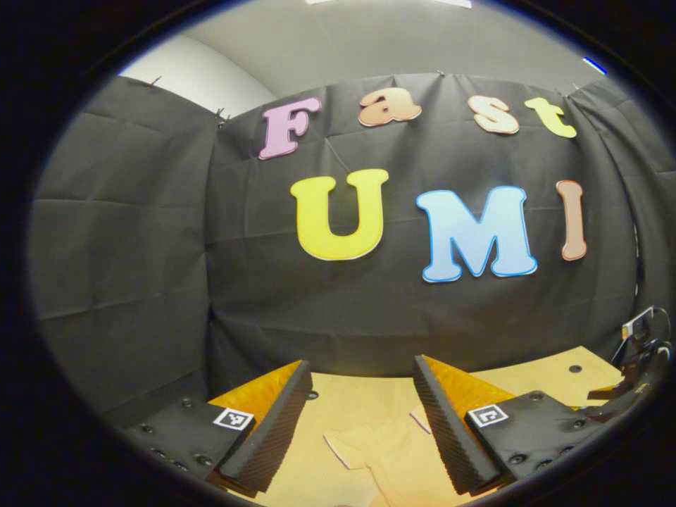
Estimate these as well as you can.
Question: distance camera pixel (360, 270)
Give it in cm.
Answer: 75.1 cm.

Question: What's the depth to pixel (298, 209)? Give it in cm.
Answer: I'd say 86.2 cm.

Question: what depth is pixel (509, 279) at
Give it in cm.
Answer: Maybe 57.2 cm.

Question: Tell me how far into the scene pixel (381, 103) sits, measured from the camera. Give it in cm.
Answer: 89.8 cm from the camera.

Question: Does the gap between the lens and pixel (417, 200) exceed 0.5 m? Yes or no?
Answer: yes

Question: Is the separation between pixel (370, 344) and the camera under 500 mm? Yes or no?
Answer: no

